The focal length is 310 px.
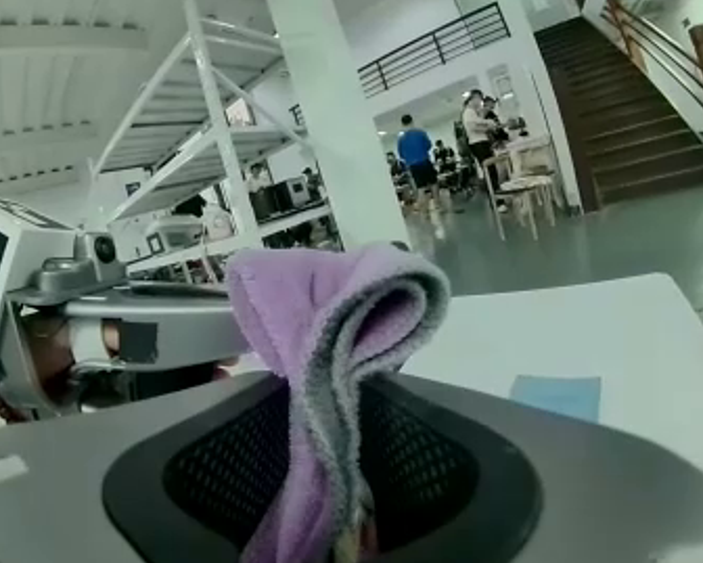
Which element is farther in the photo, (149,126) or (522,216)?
(522,216)

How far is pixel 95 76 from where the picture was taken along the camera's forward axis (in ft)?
6.591

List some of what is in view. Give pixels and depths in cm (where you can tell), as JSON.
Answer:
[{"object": "cloth", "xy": [325, 377]}, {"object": "notebook", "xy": [557, 396], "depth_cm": 48.3}]

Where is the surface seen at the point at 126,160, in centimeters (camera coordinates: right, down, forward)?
(-175.7, -88.4, 197.6)

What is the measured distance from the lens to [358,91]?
127.2 centimetres

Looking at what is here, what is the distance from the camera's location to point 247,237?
1096 millimetres

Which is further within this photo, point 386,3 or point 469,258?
point 386,3

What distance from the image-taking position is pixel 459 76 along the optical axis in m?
5.168

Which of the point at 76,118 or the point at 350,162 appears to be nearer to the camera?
the point at 350,162

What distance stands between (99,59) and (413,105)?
19.386 feet

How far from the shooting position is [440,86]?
17.825 ft

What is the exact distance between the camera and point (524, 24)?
201.8 centimetres

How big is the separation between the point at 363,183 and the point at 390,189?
0.153 meters

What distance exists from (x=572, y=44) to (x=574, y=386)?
18.979 feet

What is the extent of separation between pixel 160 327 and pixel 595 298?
2.879 feet

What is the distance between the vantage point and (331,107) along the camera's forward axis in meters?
1.212

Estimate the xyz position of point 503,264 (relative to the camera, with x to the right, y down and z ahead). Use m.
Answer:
(1.061, -0.090, 2.126)

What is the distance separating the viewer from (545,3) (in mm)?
4447
